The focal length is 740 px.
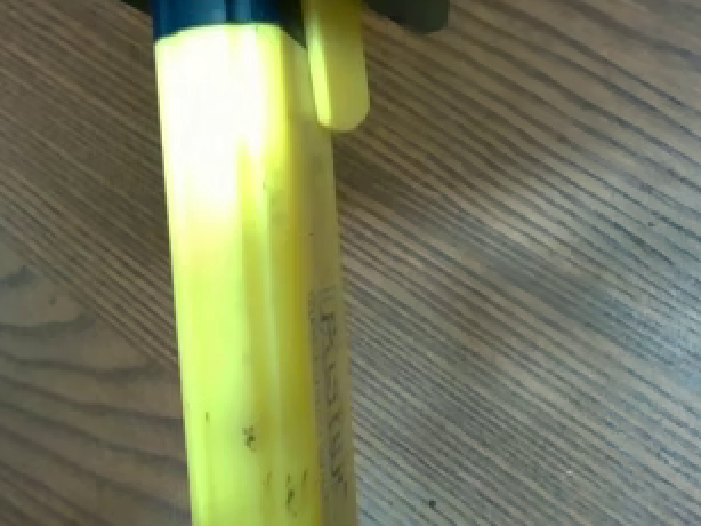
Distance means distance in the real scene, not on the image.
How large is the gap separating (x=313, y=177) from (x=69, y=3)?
22.4 centimetres

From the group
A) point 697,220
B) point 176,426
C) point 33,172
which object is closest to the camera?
point 697,220

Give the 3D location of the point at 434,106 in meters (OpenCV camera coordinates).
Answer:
(0.024, -0.046, 0.223)

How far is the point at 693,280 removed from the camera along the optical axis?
0.199m

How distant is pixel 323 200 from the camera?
0.272ft

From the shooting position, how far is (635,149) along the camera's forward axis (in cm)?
20.7

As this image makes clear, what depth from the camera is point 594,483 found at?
0.654ft

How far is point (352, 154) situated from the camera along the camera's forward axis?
0.229 m

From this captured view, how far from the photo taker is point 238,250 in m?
0.072

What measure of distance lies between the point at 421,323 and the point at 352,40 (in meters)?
0.137

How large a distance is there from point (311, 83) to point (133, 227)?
180 millimetres

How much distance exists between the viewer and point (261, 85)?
0.235 ft

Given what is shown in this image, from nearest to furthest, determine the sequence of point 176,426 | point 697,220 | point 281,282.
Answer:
point 281,282 → point 697,220 → point 176,426

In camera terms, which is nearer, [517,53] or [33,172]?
[517,53]

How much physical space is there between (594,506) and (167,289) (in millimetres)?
144

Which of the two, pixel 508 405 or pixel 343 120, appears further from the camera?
pixel 508 405

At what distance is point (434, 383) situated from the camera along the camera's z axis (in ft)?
0.702

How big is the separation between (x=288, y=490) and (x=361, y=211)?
0.516 feet

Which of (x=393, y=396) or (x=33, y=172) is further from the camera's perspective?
(x=33, y=172)

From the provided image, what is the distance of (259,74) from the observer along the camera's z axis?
7.2cm

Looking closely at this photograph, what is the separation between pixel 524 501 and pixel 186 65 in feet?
0.555

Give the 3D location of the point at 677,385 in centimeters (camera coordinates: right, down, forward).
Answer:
(8.5, 3.2, 19.7)

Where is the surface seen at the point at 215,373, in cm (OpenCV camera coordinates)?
(-1.3, 1.1, 7.3)
